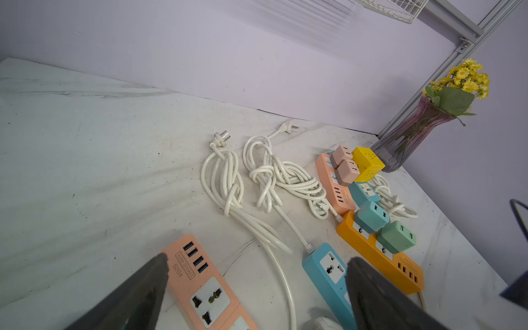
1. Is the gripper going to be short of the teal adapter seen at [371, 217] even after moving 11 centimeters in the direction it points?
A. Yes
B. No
A
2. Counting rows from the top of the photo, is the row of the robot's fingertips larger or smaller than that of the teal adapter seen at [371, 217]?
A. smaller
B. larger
B
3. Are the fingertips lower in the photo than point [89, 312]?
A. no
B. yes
A
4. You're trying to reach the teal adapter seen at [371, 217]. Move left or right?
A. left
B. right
B
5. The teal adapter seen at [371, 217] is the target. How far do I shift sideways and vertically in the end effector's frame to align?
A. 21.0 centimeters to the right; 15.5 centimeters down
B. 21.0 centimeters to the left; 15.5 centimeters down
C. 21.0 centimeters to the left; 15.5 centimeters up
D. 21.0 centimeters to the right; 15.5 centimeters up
A
